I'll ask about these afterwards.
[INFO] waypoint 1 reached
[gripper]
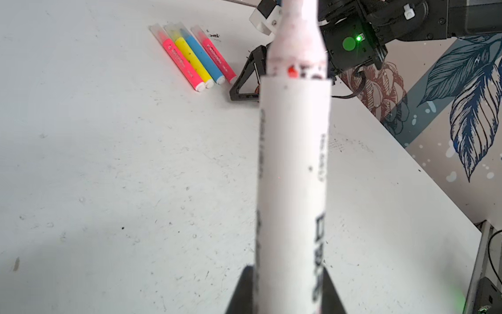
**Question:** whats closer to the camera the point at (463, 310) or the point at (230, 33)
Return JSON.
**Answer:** {"value": "point at (463, 310)"}

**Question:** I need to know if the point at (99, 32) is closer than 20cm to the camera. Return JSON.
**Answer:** {"value": false}

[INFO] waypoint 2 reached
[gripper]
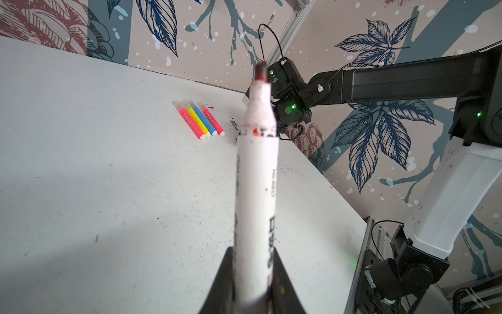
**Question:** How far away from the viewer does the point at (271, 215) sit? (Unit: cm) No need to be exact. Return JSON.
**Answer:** {"value_cm": 6}

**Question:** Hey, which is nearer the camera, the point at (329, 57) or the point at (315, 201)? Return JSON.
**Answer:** {"value": "point at (315, 201)"}

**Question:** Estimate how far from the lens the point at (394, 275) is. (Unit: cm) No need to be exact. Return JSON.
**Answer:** {"value_cm": 36}

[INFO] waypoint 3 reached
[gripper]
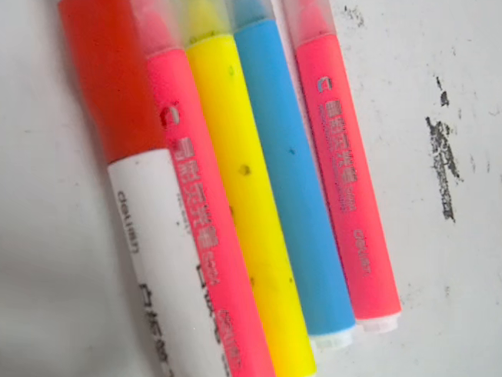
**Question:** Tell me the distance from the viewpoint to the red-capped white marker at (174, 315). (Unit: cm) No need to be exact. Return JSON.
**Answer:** {"value_cm": 12}

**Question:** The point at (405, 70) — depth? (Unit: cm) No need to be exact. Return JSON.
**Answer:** {"value_cm": 25}

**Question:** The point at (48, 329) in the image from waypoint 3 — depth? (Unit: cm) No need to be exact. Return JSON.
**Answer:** {"value_cm": 11}

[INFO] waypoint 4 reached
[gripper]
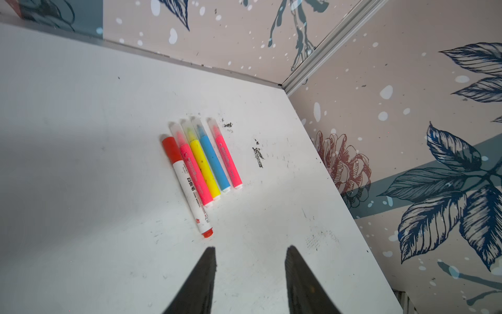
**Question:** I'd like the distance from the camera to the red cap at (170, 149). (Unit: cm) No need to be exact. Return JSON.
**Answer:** {"value_cm": 26}

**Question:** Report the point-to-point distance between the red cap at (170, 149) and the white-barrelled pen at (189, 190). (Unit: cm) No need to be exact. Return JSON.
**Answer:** {"value_cm": 6}

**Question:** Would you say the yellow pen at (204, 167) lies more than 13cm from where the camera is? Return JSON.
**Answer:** {"value": true}

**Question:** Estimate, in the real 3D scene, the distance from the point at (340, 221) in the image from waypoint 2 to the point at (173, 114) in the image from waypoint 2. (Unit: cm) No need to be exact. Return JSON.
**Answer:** {"value_cm": 54}

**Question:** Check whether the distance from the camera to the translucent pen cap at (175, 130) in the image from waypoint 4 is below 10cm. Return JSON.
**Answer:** {"value": false}

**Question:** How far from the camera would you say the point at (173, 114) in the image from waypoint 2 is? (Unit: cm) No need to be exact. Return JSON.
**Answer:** {"value_cm": 44}

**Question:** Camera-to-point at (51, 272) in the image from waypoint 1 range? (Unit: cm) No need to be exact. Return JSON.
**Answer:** {"value_cm": 24}

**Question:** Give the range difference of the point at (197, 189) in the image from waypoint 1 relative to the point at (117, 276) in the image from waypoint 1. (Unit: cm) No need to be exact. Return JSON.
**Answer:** {"value_cm": 8}

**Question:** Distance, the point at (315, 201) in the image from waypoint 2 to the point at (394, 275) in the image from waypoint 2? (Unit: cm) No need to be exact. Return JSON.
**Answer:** {"value_cm": 22}

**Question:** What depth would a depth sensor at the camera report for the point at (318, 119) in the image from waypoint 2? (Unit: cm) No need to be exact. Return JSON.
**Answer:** {"value_cm": 75}

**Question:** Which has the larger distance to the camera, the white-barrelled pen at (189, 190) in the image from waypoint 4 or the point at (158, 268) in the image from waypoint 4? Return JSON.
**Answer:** {"value": "white-barrelled pen at (189, 190) in the image from waypoint 4"}

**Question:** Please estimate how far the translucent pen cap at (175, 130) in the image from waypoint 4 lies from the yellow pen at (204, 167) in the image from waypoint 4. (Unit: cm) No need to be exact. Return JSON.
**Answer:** {"value_cm": 8}

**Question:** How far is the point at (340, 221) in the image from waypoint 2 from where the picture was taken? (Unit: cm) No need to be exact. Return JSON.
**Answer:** {"value_cm": 52}

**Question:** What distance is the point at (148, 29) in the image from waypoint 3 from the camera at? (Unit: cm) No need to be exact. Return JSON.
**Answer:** {"value_cm": 14}

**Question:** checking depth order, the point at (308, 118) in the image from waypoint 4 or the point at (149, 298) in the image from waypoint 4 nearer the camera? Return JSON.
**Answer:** {"value": "point at (149, 298) in the image from waypoint 4"}

